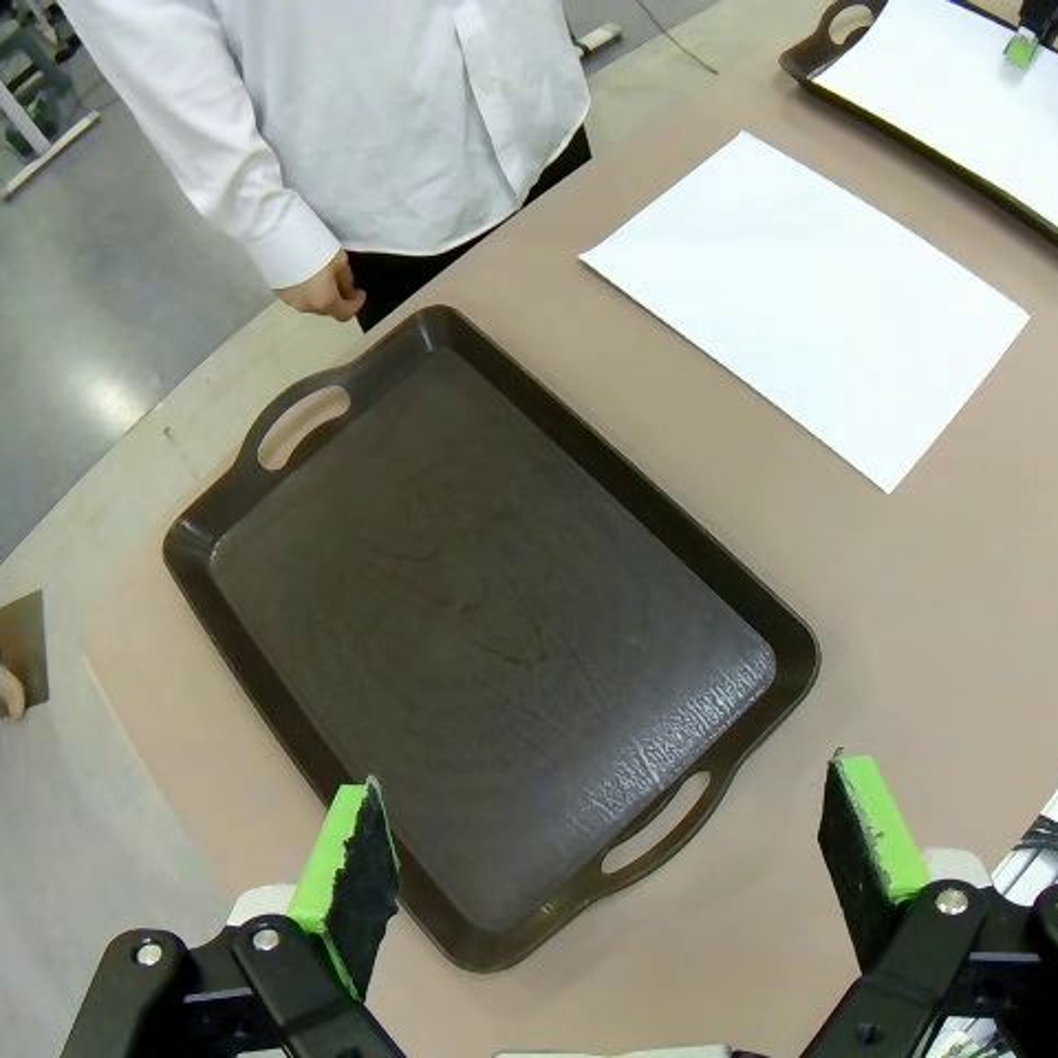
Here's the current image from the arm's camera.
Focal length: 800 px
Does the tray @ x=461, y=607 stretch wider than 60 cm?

no

